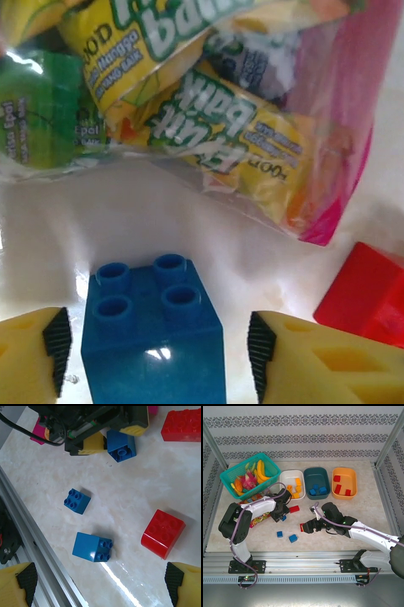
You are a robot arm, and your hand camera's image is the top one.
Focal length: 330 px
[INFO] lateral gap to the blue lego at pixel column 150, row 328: 2 millimeters to the left
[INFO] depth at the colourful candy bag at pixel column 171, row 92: 60 millimeters
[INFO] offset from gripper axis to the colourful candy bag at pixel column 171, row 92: 2 millimeters to the right, then 64 millimeters up
